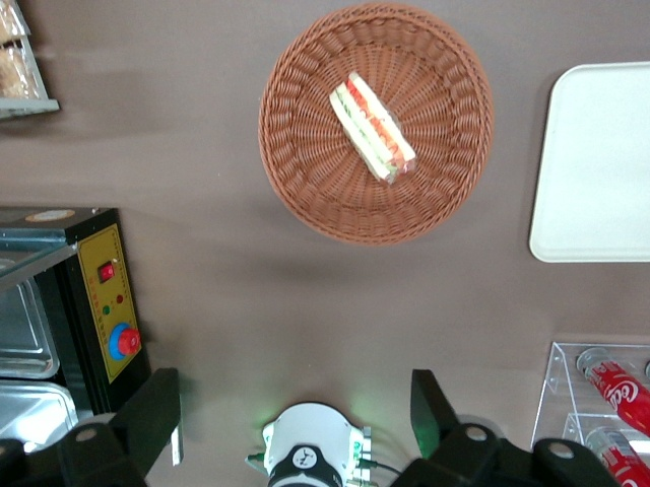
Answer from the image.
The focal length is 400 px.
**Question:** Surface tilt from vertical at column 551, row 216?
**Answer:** around 90 deg

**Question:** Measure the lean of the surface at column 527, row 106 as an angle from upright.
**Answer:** around 90 deg

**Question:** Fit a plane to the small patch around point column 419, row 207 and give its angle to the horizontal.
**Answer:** around 53 deg

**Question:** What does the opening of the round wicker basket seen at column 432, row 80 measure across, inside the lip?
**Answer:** around 272 mm

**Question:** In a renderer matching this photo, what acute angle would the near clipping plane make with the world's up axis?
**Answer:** around 70 deg

